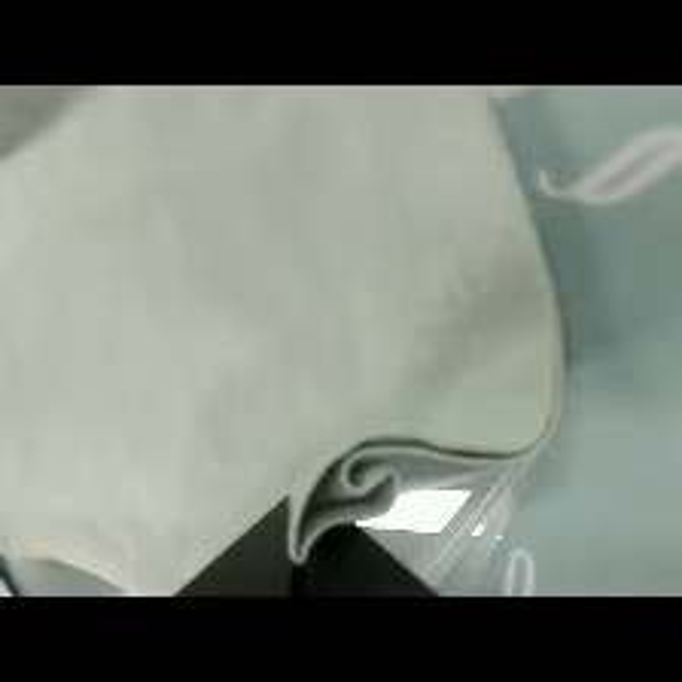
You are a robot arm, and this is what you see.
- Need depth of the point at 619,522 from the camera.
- approx. 17.6 cm
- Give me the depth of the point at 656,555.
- approx. 17.4 cm
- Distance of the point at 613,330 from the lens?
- approx. 15.5 cm
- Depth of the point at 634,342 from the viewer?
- approx. 15.3 cm
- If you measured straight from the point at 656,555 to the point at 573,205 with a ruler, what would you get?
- approx. 9.0 cm
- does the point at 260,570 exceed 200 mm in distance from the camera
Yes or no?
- no
